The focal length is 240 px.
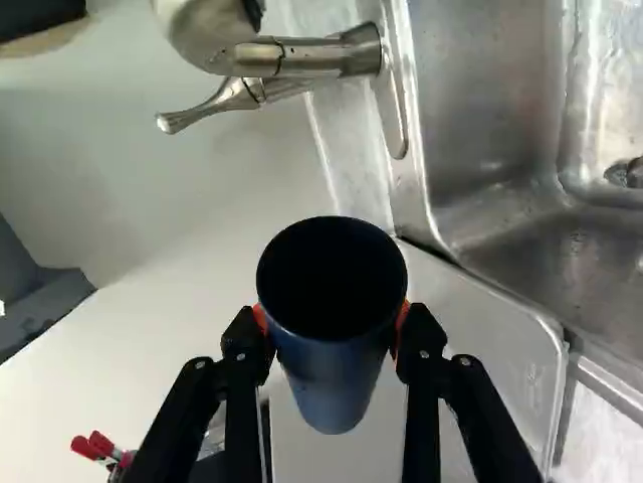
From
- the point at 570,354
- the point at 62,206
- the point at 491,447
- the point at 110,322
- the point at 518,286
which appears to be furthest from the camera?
the point at 110,322

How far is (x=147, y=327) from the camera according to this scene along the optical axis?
441mm

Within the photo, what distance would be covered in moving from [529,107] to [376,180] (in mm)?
219

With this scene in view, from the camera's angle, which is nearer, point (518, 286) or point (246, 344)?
point (246, 344)

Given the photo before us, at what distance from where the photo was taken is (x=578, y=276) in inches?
8.54

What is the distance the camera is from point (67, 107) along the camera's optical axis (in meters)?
0.314

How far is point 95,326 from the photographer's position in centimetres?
41.7

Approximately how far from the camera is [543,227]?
0.286 meters

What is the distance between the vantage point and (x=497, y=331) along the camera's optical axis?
0.860 ft

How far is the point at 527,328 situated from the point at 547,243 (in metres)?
0.114

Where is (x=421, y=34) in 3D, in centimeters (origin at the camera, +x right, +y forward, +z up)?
(9.7, 25.3, 23.2)

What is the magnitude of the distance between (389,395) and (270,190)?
400 mm

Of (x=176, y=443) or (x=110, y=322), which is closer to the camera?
(x=176, y=443)

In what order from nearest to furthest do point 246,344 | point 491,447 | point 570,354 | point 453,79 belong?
point 491,447 < point 246,344 < point 570,354 < point 453,79

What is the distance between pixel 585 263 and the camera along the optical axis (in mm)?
227

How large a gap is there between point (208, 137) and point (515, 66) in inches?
16.51

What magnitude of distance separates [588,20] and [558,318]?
330mm

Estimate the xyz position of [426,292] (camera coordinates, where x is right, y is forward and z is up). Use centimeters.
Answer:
(15.7, 39.5, -6.7)

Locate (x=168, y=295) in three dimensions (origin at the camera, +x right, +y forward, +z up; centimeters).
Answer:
(-29.3, 43.2, -7.9)

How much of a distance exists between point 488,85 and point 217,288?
510mm

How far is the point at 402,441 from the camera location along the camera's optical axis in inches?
13.19

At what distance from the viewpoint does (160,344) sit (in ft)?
1.505

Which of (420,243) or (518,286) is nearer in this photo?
(518,286)
